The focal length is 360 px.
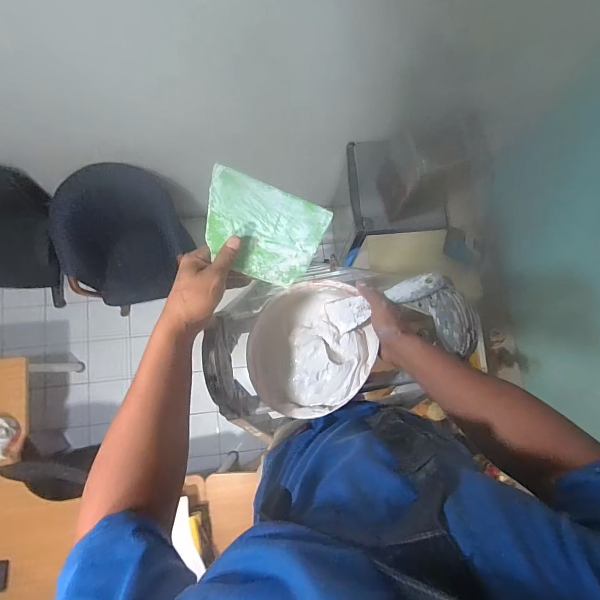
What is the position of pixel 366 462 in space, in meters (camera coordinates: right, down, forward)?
(0.069, 0.167, 0.356)

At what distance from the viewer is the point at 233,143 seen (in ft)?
7.959

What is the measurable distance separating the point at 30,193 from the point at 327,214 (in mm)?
2189

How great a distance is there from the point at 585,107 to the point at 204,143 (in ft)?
6.937

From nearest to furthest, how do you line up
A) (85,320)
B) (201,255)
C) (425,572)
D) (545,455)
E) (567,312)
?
(425,572) < (545,455) < (201,255) < (567,312) < (85,320)

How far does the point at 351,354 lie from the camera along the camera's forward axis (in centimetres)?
55.9

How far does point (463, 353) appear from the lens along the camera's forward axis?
0.472m

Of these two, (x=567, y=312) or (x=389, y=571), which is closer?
(x=389, y=571)

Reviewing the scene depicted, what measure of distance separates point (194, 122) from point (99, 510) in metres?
2.558

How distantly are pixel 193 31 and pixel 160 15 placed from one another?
0.210 m

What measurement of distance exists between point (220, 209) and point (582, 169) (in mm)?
1469

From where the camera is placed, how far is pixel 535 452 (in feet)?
1.150

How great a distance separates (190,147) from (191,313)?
2.457m

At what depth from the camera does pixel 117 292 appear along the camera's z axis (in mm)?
2416

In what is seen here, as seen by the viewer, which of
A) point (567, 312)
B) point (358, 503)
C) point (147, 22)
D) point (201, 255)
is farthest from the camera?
point (147, 22)

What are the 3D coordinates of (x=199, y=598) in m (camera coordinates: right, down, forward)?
(-0.066, 0.196, 0.228)

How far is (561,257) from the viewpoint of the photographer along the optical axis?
1572 mm

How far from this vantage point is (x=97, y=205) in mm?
2179

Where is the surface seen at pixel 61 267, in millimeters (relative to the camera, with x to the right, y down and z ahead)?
(-1406, -186, 2193)

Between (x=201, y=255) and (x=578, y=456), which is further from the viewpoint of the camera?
(x=201, y=255)

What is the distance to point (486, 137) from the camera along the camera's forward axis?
5.201 ft

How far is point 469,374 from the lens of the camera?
43.8 centimetres

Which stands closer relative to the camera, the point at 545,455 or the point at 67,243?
the point at 545,455
